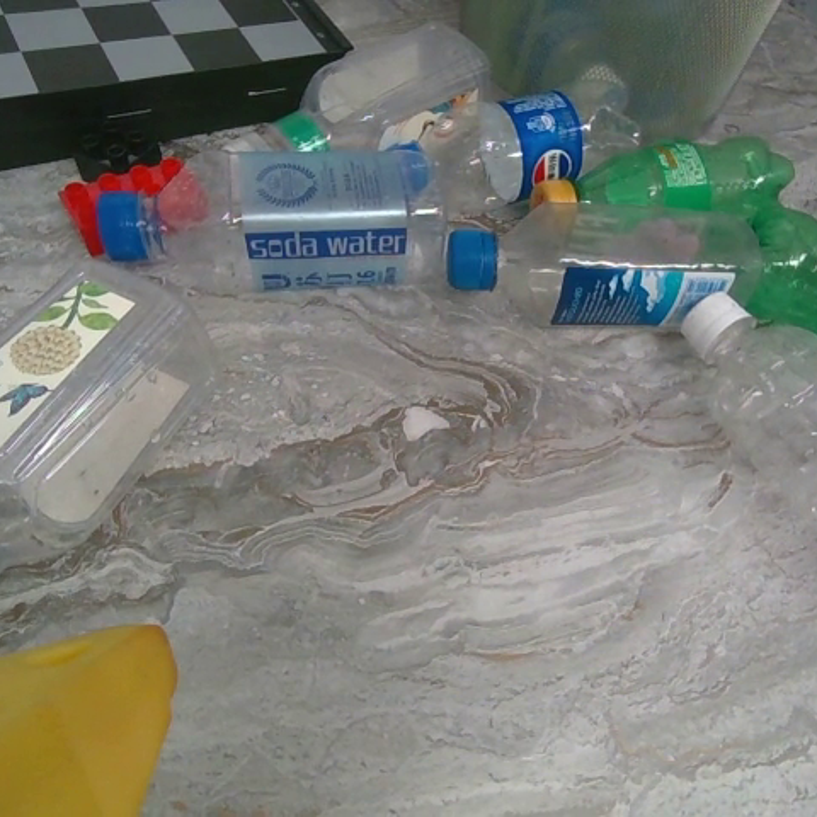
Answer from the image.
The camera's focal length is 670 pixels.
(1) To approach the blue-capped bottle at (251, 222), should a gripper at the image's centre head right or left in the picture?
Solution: left
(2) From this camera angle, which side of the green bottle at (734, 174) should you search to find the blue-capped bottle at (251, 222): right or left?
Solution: left
